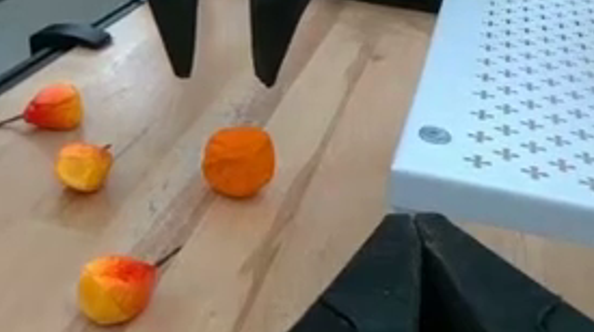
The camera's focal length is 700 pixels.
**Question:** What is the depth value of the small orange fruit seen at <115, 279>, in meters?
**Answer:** About 0.303 m from the camera.

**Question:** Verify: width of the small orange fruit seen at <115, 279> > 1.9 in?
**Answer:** No.

